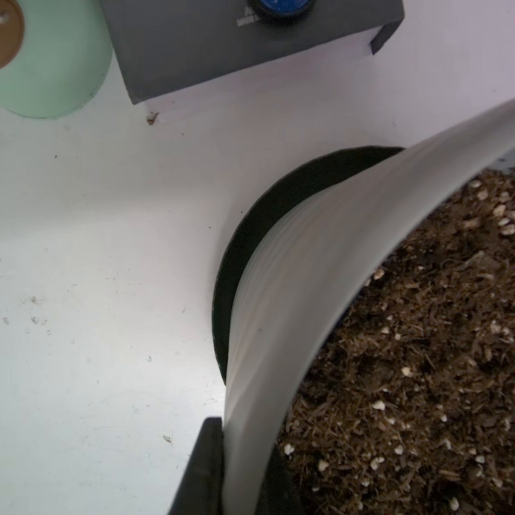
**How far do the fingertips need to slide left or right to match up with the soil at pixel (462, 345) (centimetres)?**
right: 10.8 cm

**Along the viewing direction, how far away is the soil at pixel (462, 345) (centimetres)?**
~14.3 cm

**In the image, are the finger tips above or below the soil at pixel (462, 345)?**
below

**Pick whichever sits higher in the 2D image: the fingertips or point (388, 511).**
the fingertips

